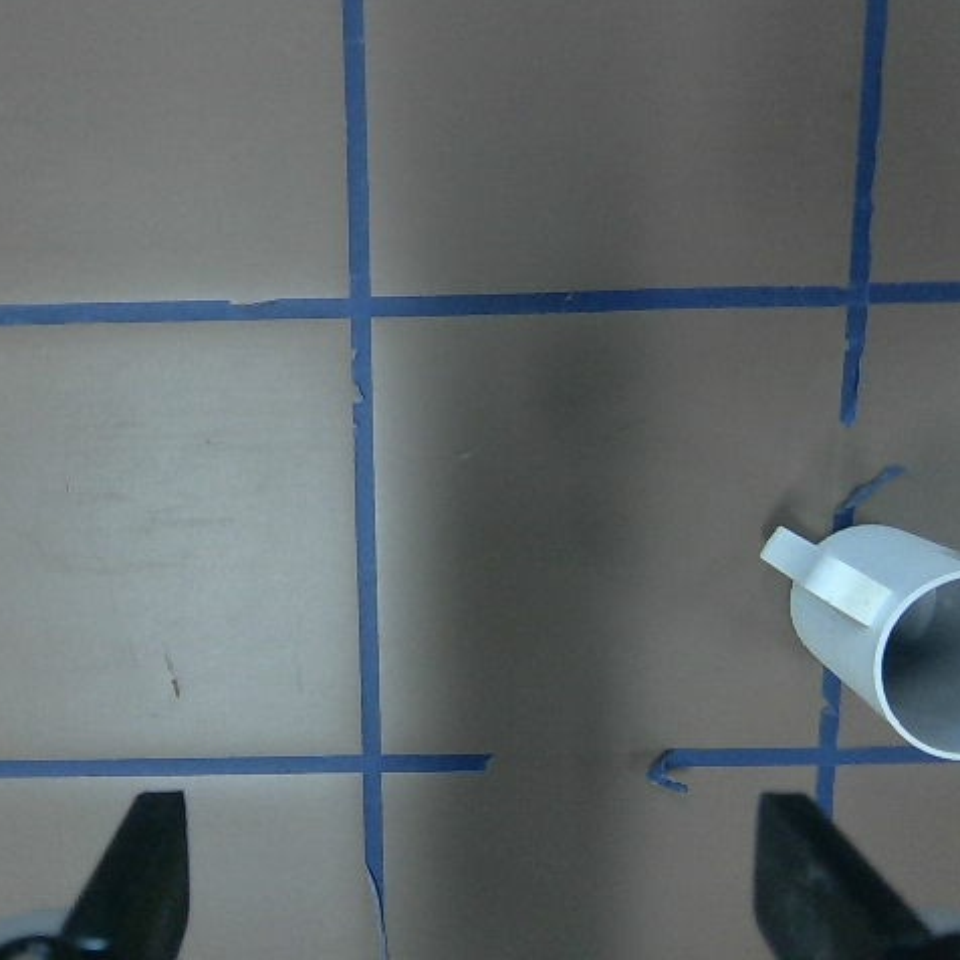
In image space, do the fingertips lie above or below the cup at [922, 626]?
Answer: Below.
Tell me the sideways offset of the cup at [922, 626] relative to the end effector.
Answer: 257 millimeters to the right.
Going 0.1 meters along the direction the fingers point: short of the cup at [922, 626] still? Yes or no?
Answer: Yes.
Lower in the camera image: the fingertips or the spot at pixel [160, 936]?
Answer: The spot at pixel [160, 936].
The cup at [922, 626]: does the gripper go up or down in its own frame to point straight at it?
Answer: Down.
